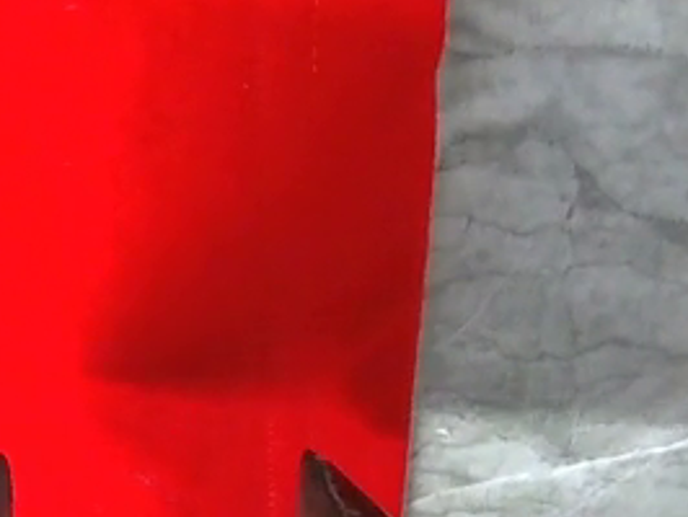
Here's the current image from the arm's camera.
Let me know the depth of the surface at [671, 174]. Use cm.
Depth: 14.1cm.
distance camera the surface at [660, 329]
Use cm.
Close to 15.4cm.
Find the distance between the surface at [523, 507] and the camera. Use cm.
17.6cm or so.
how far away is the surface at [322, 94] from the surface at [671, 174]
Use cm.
That's roughly 4.6cm.
